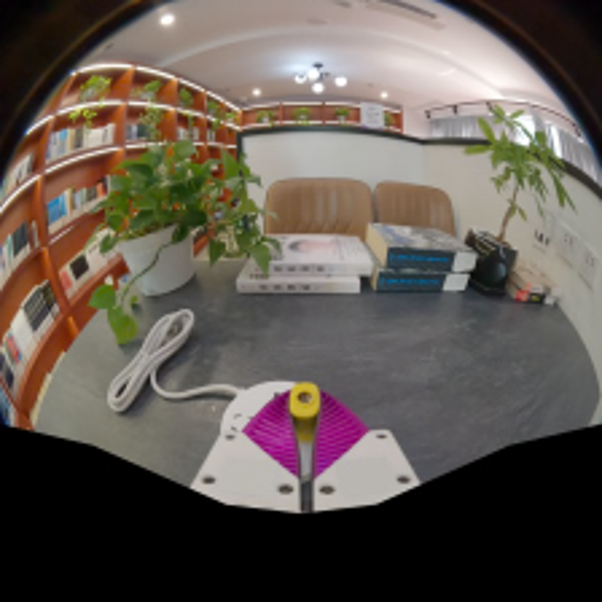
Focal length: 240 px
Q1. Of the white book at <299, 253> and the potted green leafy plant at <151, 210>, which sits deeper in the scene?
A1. The white book is the more distant one.

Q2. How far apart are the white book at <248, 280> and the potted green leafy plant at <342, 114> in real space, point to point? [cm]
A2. Approximately 491.4 centimeters.

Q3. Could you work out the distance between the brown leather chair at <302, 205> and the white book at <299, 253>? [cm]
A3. I get 50.1 centimeters.

